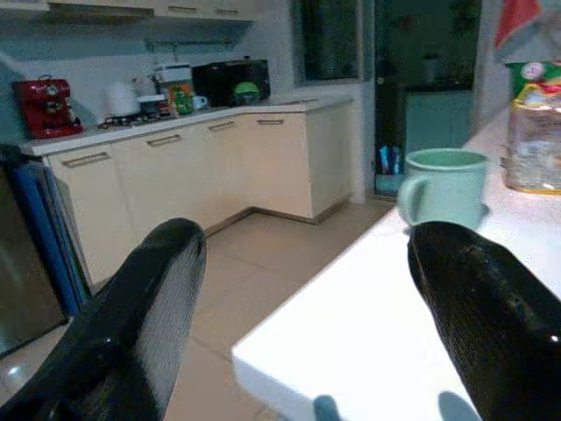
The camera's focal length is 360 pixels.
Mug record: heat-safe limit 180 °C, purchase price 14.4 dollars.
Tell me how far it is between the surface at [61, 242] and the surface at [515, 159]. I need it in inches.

Estimated: 59.3 in.

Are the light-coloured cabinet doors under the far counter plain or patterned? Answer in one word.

Plain

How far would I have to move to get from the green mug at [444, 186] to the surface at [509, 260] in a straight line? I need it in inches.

My estimate is 11.1 in.

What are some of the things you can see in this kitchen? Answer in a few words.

Mug, cabinets, red appliance, counters, clear bag

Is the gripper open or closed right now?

The gripper is open, with a wide gap between its two black fingers.

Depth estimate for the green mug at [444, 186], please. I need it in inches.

I'd estimate 13.1 in.

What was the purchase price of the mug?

The mug's purchase price was 14.4 dollars.

